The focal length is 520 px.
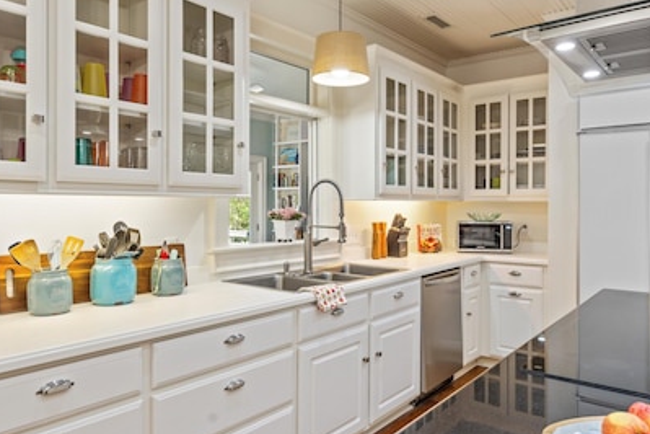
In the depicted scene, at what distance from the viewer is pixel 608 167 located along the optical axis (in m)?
3.10

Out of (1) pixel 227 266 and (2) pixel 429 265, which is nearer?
(1) pixel 227 266

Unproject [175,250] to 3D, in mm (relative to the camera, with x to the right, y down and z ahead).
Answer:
(-705, 158, 2469)

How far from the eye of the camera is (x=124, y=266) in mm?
2136

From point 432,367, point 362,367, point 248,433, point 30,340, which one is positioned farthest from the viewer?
point 432,367

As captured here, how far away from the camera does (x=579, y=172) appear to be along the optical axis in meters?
3.22

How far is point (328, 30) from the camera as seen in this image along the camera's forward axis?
3.48 m

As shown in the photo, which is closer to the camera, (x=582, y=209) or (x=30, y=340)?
(x=30, y=340)

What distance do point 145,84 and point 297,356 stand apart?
1.32 m

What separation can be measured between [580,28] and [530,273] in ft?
9.11

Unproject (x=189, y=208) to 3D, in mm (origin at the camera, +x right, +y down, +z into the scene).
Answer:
(-675, -45, 2618)

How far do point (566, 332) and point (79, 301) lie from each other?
1872mm

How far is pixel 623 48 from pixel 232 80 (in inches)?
64.8

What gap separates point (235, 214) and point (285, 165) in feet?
1.80

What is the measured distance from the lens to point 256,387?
6.93ft

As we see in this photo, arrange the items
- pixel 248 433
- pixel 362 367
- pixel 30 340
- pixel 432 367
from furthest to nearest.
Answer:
pixel 432 367 > pixel 362 367 > pixel 248 433 > pixel 30 340

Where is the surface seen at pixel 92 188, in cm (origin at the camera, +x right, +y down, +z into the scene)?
(-86, -11, 195)

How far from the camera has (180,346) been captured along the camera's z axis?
1.83m

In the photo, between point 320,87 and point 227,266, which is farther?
point 320,87

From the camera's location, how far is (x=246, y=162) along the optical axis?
99.0 inches

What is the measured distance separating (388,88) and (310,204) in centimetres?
99

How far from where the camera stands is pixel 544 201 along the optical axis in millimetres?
4209

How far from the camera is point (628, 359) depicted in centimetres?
145
